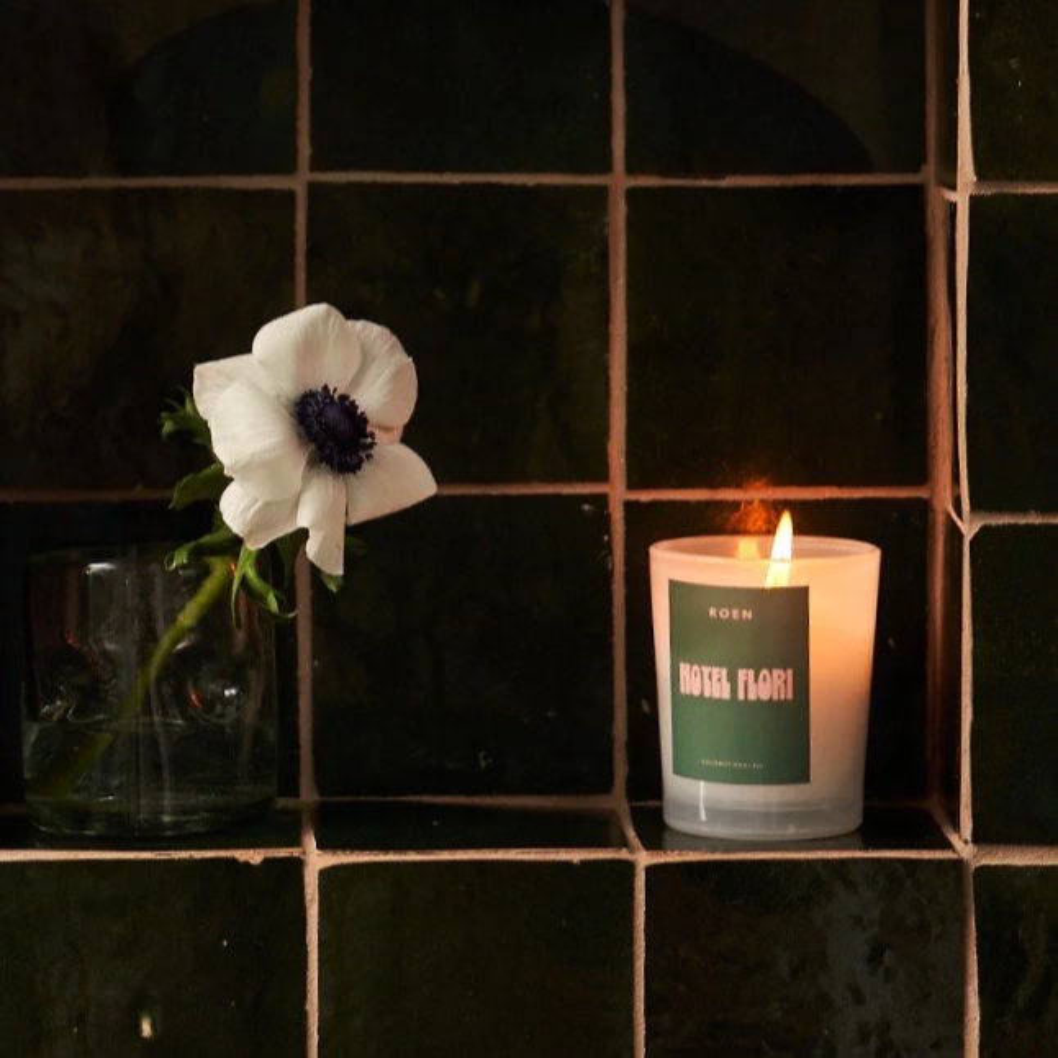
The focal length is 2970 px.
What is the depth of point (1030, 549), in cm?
95.1
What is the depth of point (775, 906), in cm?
94.9
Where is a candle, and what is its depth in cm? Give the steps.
Position in the image: (765, 683)
Endpoints: (762, 837), (785, 516)
Size in the image = √((785 − 762)² + (837 − 516)²) = 322 px
True size ≈ 10.4 cm
Distance from the camera = focal length × true size ÷ size in the image = 2970 × 10.4 ÷ 322 = 95.9 cm
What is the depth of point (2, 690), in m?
1.025
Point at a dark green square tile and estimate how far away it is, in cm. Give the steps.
Position in the image: (862, 840)
Endpoints: (636, 834), (940, 834)
Size in the image = 940 − 636 = 304 px
True size ≈ 10.0 cm
Distance from the camera = focal length × true size ÷ size in the image = 2970 × 10.0 ÷ 304 = 97.7 cm
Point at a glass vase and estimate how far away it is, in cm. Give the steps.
Position in the image: (144, 695)
Endpoints: (112, 551), (174, 832)
Size in the image = √((174 − 112)² + (832 − 551)²) = 288 px
True size ≈ 9.5 cm
Distance from the camera = focal length × true size ÷ size in the image = 2970 × 9.5 ÷ 288 = 98.0 cm
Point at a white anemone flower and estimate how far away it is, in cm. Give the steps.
Position in the image: (311, 429)
Endpoints: (311, 560), (315, 305)
Size in the image = √((315 − 311)² + (560 − 305)²) = 255 px
True size ≈ 8.0 cm
Distance from the camera = focal length × true size ÷ size in the image = 2970 × 8.0 ÷ 255 = 93.2 cm
